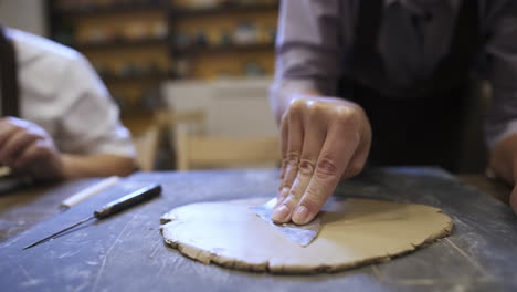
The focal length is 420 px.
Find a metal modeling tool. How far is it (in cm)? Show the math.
Position in the image: (112, 208)
Edges: (23, 249), (160, 186)
Span in the image = sqrt((160 - 23)**2 + (249 - 186)**2) = 151 px
True span ~ 15.1 cm
Depth = focal length * true span / span in the image = 420 * 15.1 / 151 = 42.0 cm
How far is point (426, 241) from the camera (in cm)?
32.6
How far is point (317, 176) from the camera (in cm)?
38.2
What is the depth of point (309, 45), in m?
0.527
